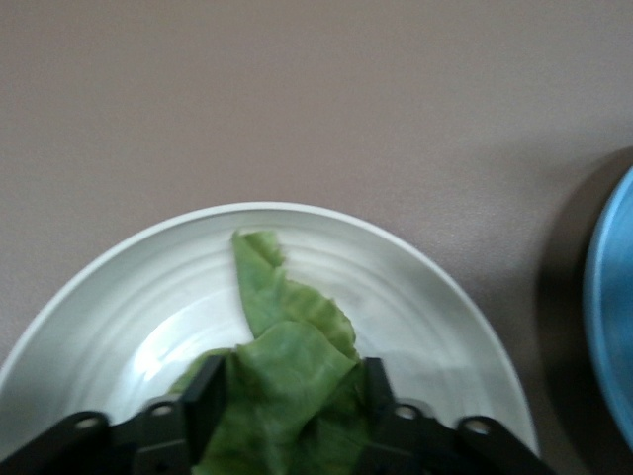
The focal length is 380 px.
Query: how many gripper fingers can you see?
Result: Two black gripper fingers are visible.
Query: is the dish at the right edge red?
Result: no, it's blue
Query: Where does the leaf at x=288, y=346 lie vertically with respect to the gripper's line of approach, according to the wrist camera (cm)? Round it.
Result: up by 3 cm
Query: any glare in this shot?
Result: Yes, there's a bright reflection on the left part of the pale plate.
